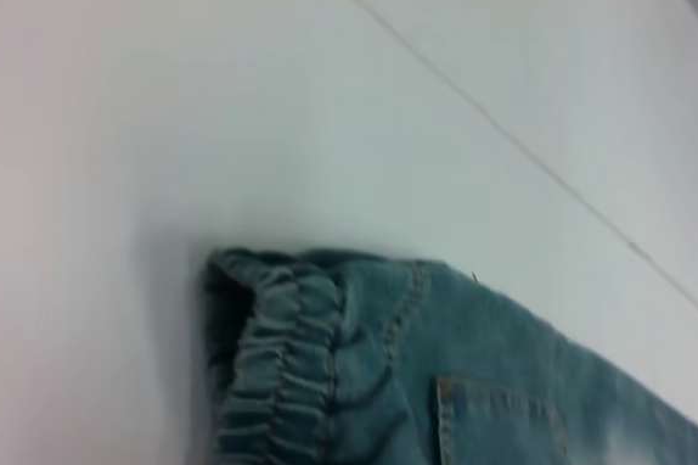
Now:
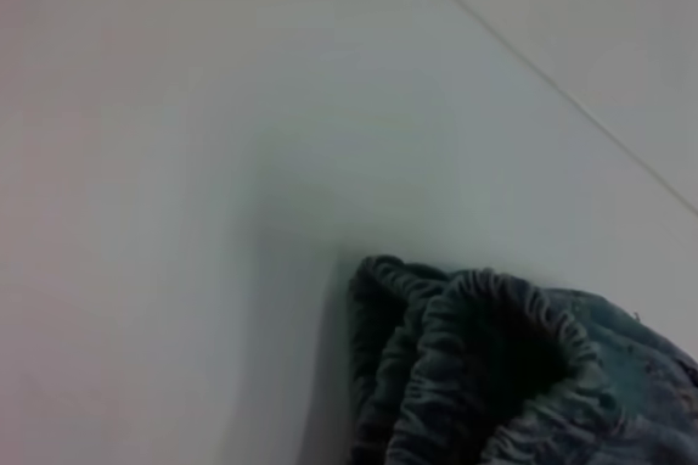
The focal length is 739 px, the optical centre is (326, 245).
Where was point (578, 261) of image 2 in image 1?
[417, 216]
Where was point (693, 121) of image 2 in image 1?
[531, 85]
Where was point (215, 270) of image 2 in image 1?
[61, 235]
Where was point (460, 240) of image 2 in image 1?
[306, 200]
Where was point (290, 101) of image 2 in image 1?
[135, 71]
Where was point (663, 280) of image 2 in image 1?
[496, 232]
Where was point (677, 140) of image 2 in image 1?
[515, 103]
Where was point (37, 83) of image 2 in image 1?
out of view
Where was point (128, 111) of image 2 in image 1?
out of view
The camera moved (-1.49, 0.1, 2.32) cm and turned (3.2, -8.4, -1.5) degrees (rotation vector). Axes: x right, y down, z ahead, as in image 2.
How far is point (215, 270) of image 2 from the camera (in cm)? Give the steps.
Same point in image 1: (61, 235)
Lens distortion: small
Without the rotation = (61, 235) rotated by (-3.2, 8.4, 1.5) degrees = (178, 271)
Disparity in x = 178 - 215 = -37 px
Pixels from centre = 178 - 326 = -148 px
Depth = (focal length × move right - pixels from centre × move ahead) / disparity = (739 × (-1.49) - (-148) × 2.32) / (-37) = (-1101.11 - (-343.36)) / (-37) = -757.75 / (-37) = 20.5 cm
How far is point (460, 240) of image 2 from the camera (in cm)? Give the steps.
Same point in image 1: (306, 200)
Lens distortion: small
Without the rotation = (306, 200) rotated by (-3.2, 8.4, 1.5) degrees = (415, 242)
Disparity in x = 415 - 460 = -45 px
Pixels from centre = 415 - 326 = 89 px
Depth = (focal length × move right - pixels from centre × move ahead) / disparity = (739 × (-1.49) - 89 × 2.32) / (-45) = (-1101.11 - 206.48) / (-45) = -1307.59 / (-45) = 29.1 cm
